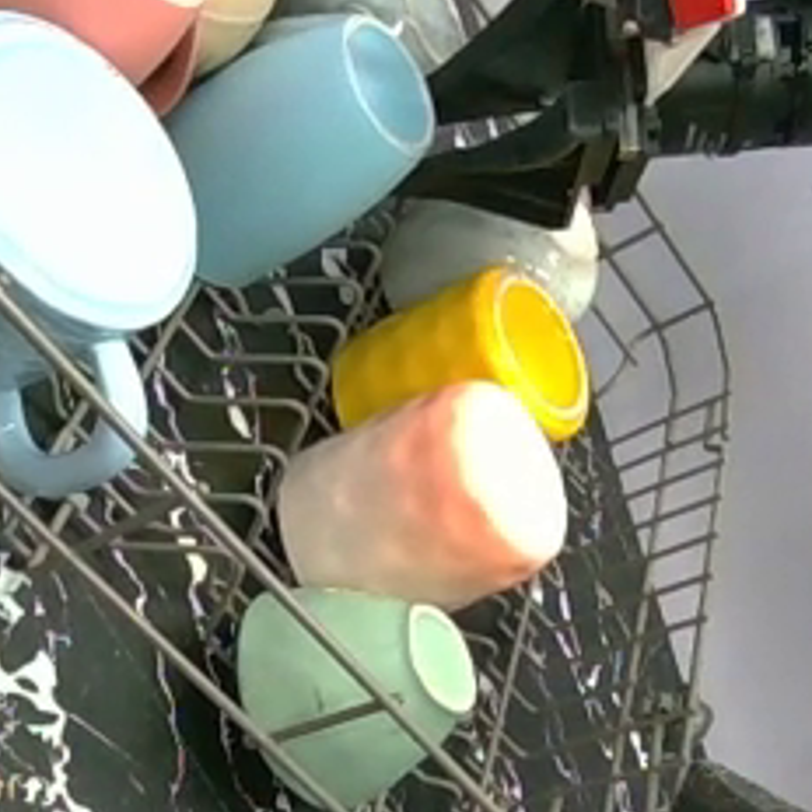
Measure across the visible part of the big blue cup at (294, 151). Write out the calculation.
Physical size ~ 7.5 cm
Edge pixels: (230, 66), (348, 223)
Size in the image = sqrt((348 - 230)**2 + (223 - 66)**2) = 196 px
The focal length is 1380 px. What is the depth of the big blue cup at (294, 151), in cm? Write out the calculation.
Distance from the camera = focal length * physical size / size in the image = 1380 * 7.5 / 196 = 52.8 cm
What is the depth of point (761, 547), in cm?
83.0
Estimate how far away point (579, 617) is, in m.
0.76
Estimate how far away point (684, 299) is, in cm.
84.9
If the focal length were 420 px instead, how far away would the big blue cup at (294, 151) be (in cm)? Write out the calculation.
Distance from the camera = focal length * physical size / size in the image = 420 * 7.5 / 196 = 16.1 cm
